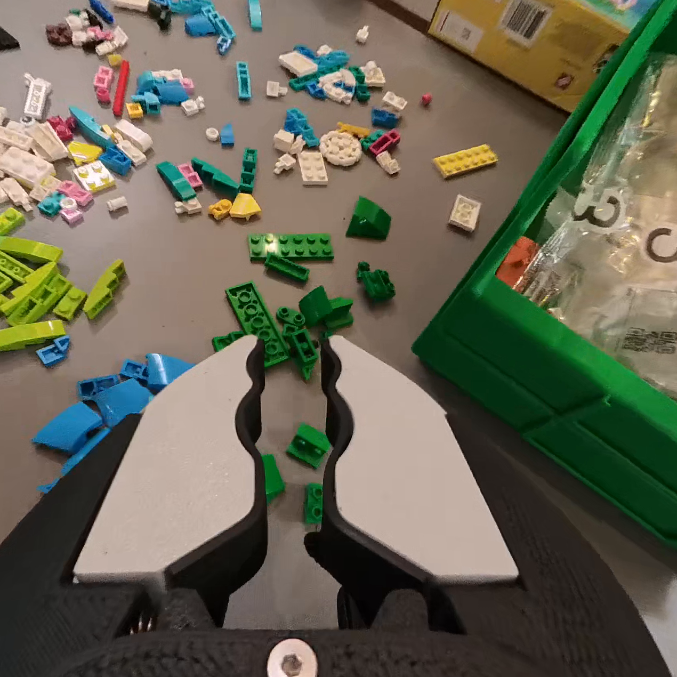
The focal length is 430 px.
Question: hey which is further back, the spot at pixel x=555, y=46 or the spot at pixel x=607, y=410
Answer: The spot at pixel x=555, y=46 is further.

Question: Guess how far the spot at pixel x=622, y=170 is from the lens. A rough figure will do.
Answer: Its depth is about 23 cm.

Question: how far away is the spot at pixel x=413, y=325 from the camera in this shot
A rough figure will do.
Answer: Estimated at 25 cm.

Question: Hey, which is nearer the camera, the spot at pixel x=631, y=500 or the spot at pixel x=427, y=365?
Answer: The spot at pixel x=631, y=500, I think.

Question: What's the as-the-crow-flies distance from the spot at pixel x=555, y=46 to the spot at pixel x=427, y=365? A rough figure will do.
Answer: Approximately 28 cm.

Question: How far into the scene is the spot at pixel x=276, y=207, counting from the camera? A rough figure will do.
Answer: 26 cm.

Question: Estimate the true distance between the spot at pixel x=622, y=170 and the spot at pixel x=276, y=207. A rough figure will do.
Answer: The distance is about 18 cm.

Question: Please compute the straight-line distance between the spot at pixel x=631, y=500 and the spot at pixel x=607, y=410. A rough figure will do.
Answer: Around 6 cm.

